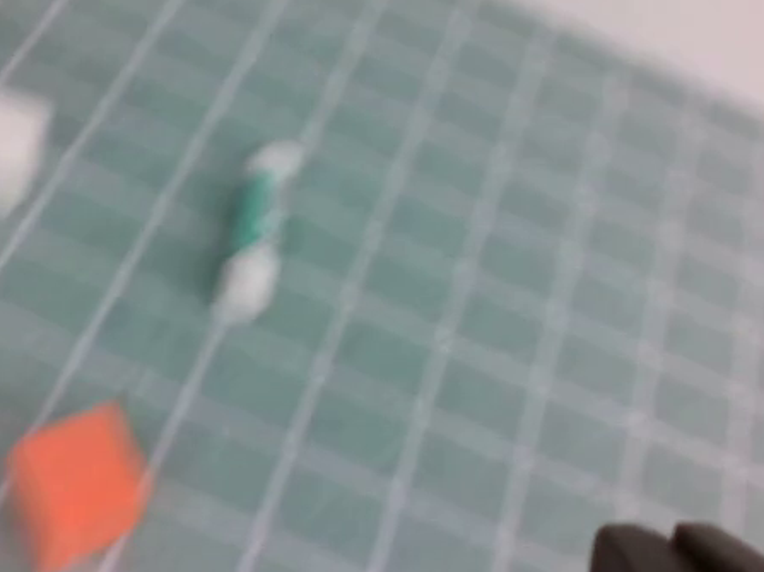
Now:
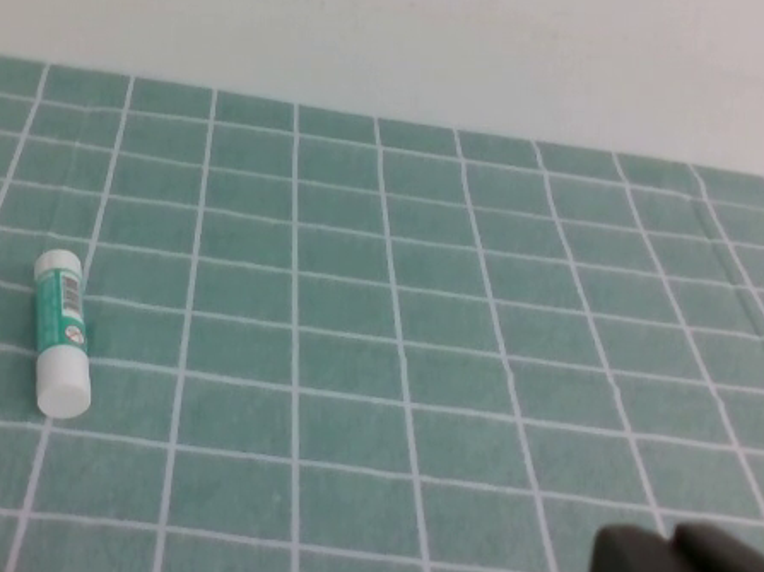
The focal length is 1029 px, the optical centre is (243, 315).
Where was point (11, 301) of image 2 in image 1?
[214, 188]
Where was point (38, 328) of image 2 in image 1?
[236, 225]
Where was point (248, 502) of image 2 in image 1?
[368, 446]
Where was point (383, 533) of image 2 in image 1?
[477, 510]
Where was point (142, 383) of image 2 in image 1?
[308, 304]
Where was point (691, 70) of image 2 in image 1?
out of view
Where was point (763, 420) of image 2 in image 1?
out of view
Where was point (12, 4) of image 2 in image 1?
out of view
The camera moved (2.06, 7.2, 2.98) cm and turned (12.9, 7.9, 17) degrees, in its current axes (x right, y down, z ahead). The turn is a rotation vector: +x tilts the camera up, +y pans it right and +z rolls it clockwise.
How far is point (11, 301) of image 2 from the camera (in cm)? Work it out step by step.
Same point in image 1: (214, 188)
Lens distortion: small
Corrected for the turn = (214, 188) rotated by (-12.9, -7.9, -17) degrees = (70, 453)
Parallax in y = 453 - 301 = 152 px
Pixels from centre = 453 - 315 = 138 px
Depth = (focal length * move down - pixels from centre * move ahead) / parallax = (1029 * 7.2 - 138 * 2.98) / 152 = (7408.8 - 411.24) / 152 = 6997.56 / 152 = 46.0 cm
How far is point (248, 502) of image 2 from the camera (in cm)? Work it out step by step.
Same point in image 1: (368, 446)
Lens distortion: small
Corrected for the turn = (368, 446) rotated by (-12.9, -7.9, -17) degrees = (299, 663)
Parallax in y = 663 - 502 = 161 px
Pixels from centre = 663 - 315 = 348 px
Depth = (focal length * move down - pixels from centre * move ahead) / parallax = (1029 * 7.2 - 348 * 2.98) / 161 = (7408.8 - 1037.04) / 161 = 6371.76 / 161 = 39.6 cm
